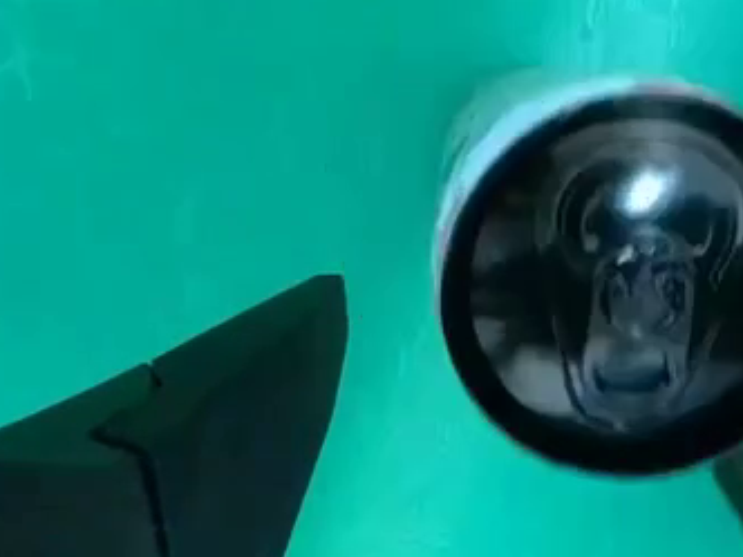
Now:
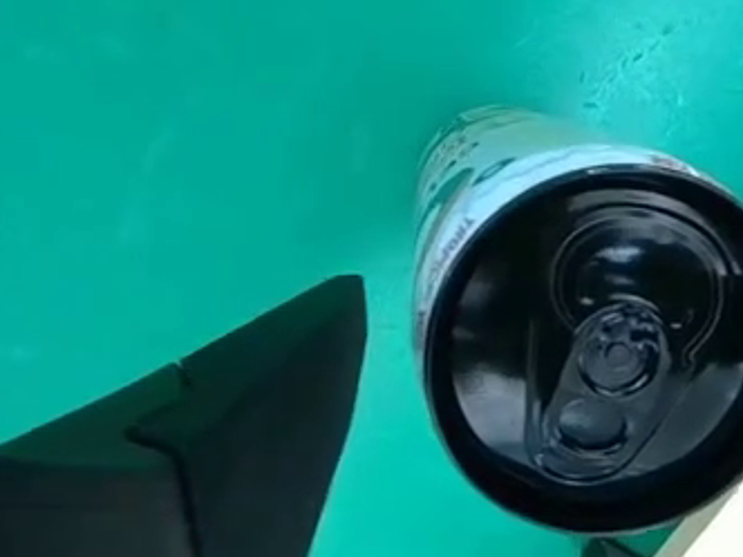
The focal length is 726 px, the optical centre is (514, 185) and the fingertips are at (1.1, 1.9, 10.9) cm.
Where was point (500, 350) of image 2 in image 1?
[519, 307]
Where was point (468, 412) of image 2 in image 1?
[502, 373]
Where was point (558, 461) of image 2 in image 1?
[602, 409]
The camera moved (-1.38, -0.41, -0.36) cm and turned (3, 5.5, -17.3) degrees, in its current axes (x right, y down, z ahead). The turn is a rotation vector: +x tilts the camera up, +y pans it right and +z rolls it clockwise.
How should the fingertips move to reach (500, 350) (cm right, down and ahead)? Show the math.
In image 1: (519, 307)
Lens distortion: small
Corrected for the turn = (519, 307) rotated by (-3, -5.5, 17.3) degrees = (407, 332)
Parallax in x = 407 - 500 = -93 px
Pixels from centre = 407 - 514 = -107 px
Depth = (focal length * move right - pixels from centre * move ahead) / parallax = (726 * (-1.38) - (-107) * (-0.36)) / (-93) = (-1001.88 - 38.52) / (-93) = -1040.4 / (-93) = 11.2 cm
Right of the camera = (x - centre x) * depth / focal length = (500 - 514) * 11.2 / 726 = -0.2 cm
Down from the camera = (y - centre y) * depth / focal length = (350 - 185) * 11.2 / 726 = 2.5 cm
Offset = (right, down, depth) - fingertips = (-0.2, 2.5, 11.2) - (1.1, 1.9, 10.9) = (-1.3, 0.6, 0.3) cm
Between the fingers? yes
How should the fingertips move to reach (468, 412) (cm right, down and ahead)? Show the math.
In image 1: (502, 373)
Lens distortion: small
Corrected for the turn = (502, 373) rotated by (-3, -5.5, 17.3) degrees = (370, 393)
Parallax in x = 370 - 468 = -98 px
Pixels from centre = 370 - 514 = -144 px
Depth = (focal length * move right - pixels from centre * move ahead) / parallax = (726 * (-1.38) - (-144) * (-0.36)) / (-98) = (-1001.88 - 51.84) / (-98) = -1053.72 / (-98) = 10.8 cm
Right of the camera = (x - centre x) * depth / focal length = (468 - 514) * 10.8 / 726 = -0.7 cm
Down from the camera = (y - centre y) * depth / focal length = (412 - 185) * 10.8 / 726 = 3.4 cm
Offset = (right, down, depth) - fingertips = (-0.7, 3.4, 10.8) - (1.1, 1.9, 10.9) = (-1.8, 1.5, -0.1) cm
Between the fingers? maybe
